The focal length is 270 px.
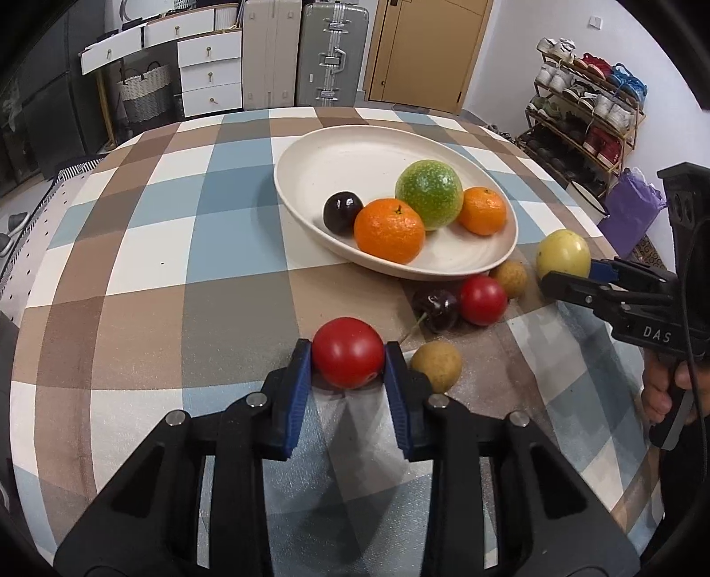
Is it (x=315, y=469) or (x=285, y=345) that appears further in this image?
(x=285, y=345)

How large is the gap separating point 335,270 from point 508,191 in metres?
0.256

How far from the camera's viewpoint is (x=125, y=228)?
0.556 ft

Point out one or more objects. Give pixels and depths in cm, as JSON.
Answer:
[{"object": "dark cherry", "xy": [435, 309], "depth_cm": 13.8}, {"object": "brown longan", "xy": [436, 365], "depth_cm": 11.4}, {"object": "dark plum", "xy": [342, 212], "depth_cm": 17.0}, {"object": "small red tomato", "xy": [347, 351], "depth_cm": 10.9}, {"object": "checked tablecloth", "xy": [177, 266], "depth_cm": 15.6}]

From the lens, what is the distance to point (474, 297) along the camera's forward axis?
0.458 ft

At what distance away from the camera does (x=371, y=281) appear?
6.66 inches

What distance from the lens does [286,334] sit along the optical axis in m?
0.140

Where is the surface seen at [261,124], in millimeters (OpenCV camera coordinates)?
(-110, -198, 299)

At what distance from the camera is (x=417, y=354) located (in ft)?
0.405

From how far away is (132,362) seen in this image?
112 mm

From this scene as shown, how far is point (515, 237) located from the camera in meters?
0.176

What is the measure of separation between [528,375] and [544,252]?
3.57 inches

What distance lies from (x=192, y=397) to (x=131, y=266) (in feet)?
0.362

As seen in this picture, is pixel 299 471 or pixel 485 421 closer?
pixel 485 421

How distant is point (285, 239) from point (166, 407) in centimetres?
13.0

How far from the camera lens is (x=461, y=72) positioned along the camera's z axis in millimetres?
2001

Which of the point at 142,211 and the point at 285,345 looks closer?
the point at 285,345

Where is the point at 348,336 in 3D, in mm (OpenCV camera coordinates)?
(0, 24, 112)
